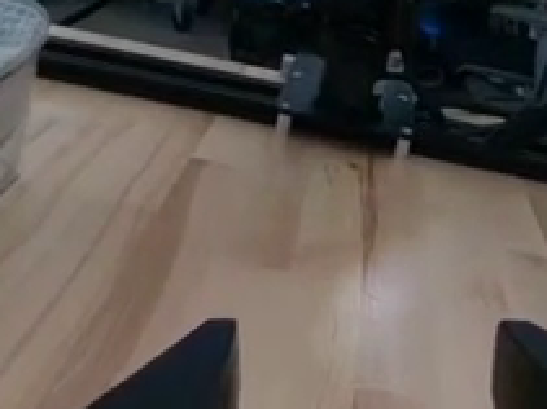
(1) How far away does the surface at 169,371 sit from the point where this was shot? A rough figure will do. Reply in plain English.
Solution: Roughly 89 millimeters from the viewpoint.
(2) If you measured straight from the surface at 169,371 to the surface at 314,159 with a ruler, what would you get? A rough figure will do. Reply in plain English.
Solution: About 621 millimeters apart.
(3) What's the additional depth of the surface at 180,9 compared with the surface at 314,159? A rough figure will do. Reply in plain English.
Solution: Something like 3562 millimeters.
